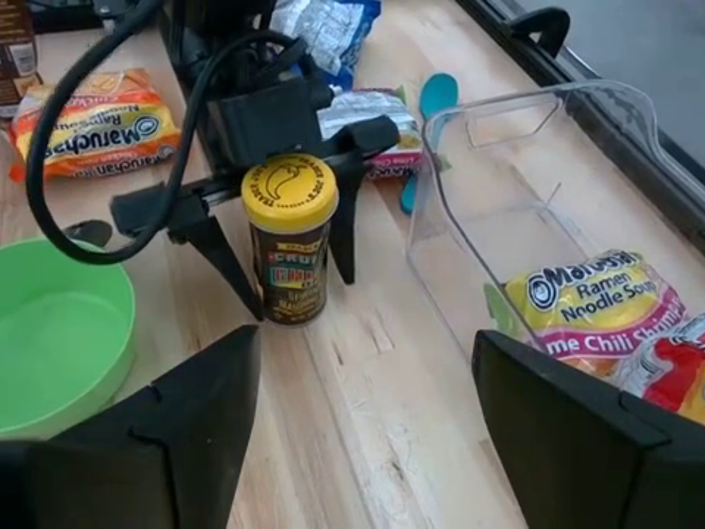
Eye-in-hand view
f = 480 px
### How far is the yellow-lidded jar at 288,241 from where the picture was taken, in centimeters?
24.8 centimeters

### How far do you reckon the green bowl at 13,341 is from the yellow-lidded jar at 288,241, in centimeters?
19.4 centimeters

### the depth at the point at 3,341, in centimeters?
28.6 centimeters

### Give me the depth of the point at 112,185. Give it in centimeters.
37.6 centimeters

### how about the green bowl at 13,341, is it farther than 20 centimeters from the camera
yes

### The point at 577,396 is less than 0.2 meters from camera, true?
yes

